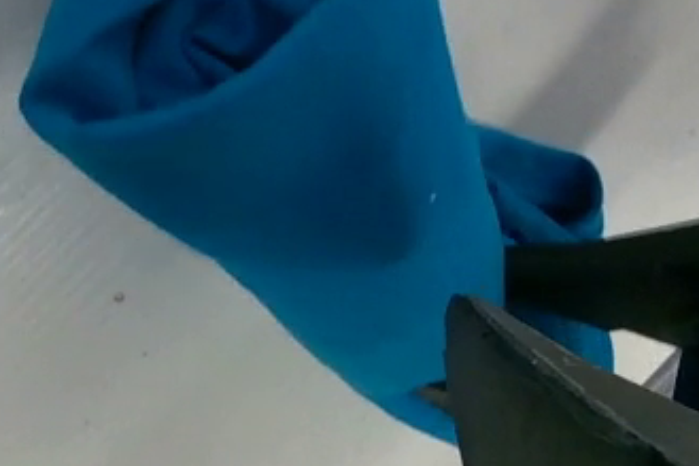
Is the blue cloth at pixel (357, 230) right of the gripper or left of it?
Right.
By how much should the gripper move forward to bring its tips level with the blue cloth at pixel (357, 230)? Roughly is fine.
2cm.
